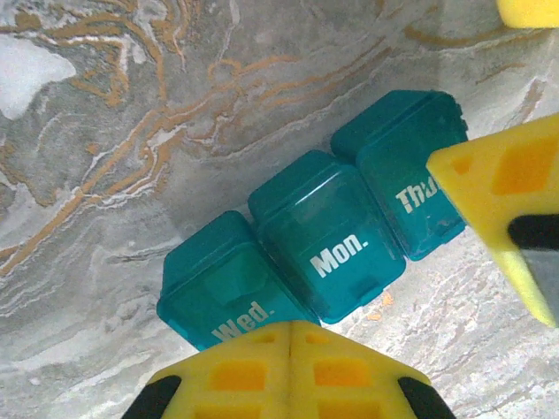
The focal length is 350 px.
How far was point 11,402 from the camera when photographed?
107mm

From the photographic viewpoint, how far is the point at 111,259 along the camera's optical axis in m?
0.102

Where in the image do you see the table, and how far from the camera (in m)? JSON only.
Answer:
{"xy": [129, 130], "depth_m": 0.095}

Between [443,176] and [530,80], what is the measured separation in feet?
0.233

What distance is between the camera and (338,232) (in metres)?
0.087

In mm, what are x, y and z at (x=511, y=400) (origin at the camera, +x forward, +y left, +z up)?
(143, -98, -81)

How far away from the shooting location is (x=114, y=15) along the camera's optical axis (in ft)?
0.290

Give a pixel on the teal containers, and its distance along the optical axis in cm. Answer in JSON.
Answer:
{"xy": [323, 237], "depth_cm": 8.7}

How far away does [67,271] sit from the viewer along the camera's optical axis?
0.331 ft

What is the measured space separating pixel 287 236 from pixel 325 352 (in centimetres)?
2.8

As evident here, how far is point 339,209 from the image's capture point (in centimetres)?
8.6

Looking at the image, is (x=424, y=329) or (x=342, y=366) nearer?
(x=342, y=366)

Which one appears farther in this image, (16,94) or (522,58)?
(522,58)

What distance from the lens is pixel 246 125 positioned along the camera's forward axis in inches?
3.94

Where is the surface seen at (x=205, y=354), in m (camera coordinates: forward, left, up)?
(0.072, 0.015, -0.030)

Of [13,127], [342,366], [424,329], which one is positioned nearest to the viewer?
[342,366]

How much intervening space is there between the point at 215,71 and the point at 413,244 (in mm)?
72

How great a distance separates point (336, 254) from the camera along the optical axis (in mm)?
88

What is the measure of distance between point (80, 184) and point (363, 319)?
0.099 meters
